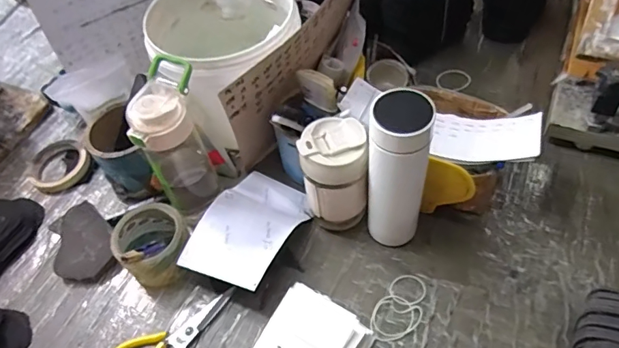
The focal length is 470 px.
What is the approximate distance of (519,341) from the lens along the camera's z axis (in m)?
0.533

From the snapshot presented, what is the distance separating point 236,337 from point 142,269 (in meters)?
0.143

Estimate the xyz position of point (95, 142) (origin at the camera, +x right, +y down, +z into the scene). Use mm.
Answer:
(-313, -45, 681)

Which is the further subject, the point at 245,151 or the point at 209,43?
the point at 209,43

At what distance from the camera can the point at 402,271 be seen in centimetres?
59.8

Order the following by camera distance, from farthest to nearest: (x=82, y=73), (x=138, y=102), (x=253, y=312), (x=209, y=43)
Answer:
(x=209, y=43), (x=82, y=73), (x=253, y=312), (x=138, y=102)

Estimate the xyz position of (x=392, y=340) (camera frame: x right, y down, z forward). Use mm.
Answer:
(97, 196, 548)

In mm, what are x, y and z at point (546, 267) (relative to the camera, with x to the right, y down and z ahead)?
(296, 116, 583)

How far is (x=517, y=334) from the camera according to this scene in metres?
0.539

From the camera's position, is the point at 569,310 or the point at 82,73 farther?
the point at 82,73

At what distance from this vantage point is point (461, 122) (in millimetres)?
633

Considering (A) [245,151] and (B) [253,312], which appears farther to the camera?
(A) [245,151]

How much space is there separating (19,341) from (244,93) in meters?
0.407

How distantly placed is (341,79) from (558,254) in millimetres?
376

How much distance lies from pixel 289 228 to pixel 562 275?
34.3 cm

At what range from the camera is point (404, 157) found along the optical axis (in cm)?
48.3

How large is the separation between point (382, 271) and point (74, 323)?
39.9cm

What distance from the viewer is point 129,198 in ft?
2.287

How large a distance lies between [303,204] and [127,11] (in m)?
0.383

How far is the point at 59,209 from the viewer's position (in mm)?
705

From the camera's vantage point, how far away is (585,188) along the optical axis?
0.643 m

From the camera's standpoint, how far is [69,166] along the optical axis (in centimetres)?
74.7

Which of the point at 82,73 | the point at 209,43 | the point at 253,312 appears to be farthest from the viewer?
the point at 209,43
